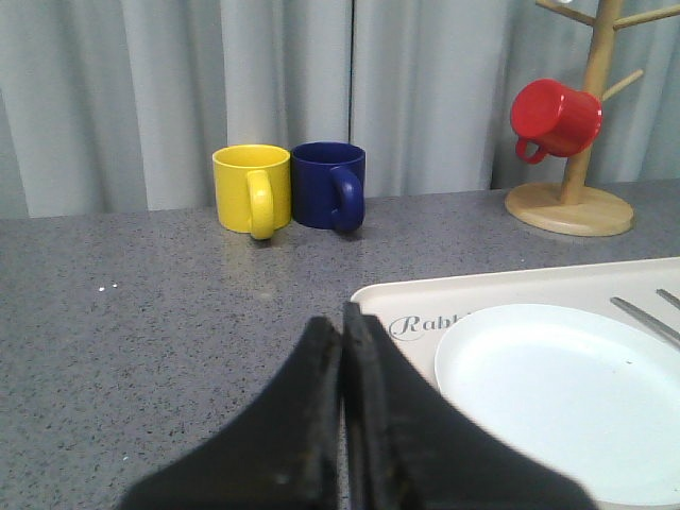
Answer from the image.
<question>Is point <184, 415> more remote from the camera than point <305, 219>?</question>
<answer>No</answer>
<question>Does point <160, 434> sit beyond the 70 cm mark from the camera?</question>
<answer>No</answer>
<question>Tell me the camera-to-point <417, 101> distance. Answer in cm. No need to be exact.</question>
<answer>67 cm</answer>
